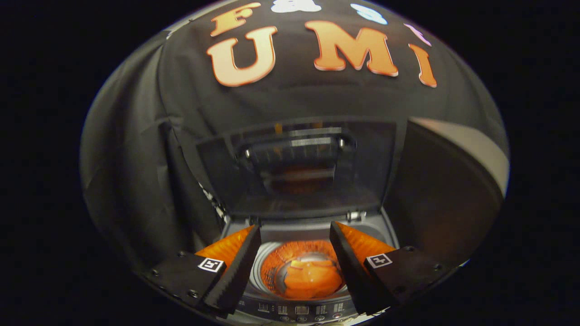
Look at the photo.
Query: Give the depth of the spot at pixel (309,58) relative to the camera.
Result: approximately 40.0 cm
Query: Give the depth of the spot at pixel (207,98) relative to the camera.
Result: approximately 53.0 cm
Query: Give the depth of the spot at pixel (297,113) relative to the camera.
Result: approximately 55.5 cm
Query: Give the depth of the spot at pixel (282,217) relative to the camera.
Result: approximately 32.9 cm
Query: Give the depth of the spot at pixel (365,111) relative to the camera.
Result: approximately 51.3 cm
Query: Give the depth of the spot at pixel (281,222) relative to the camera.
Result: approximately 32.5 cm
